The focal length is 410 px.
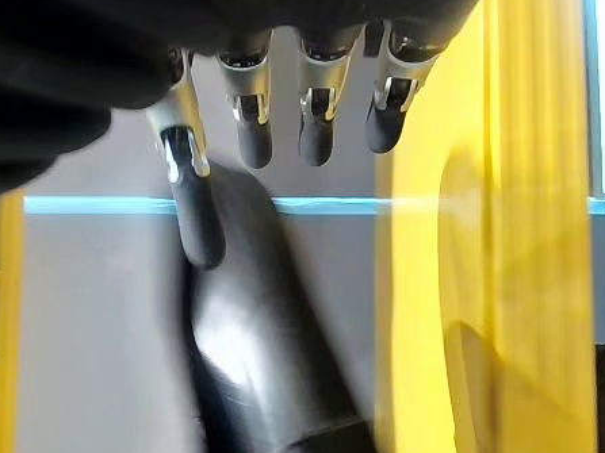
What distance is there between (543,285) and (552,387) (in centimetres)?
4.3

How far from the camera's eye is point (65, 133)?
0.069 meters

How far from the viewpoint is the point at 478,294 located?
185 mm

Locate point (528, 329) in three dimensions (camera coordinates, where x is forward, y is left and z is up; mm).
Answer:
(175, -94, -43)

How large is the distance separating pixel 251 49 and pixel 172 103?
2.4 centimetres

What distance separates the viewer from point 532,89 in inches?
7.29

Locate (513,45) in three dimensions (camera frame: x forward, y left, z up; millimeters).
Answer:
(184, -93, 80)

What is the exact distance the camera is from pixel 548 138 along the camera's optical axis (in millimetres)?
186

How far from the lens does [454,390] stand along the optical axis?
0.209 metres

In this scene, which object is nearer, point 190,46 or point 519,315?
point 190,46

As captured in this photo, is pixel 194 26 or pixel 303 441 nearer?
pixel 194 26

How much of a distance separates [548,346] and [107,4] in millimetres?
195

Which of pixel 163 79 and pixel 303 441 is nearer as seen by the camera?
pixel 163 79

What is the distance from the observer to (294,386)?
190 mm

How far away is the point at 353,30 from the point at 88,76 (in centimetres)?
5.8

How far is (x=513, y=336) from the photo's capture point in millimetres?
175

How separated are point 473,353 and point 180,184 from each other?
15.2cm

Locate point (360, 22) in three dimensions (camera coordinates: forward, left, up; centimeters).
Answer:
(7.6, -1.1, 3.8)

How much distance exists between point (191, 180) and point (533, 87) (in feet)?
0.525

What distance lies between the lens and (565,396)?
0.176 metres

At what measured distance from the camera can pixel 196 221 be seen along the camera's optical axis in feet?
0.356
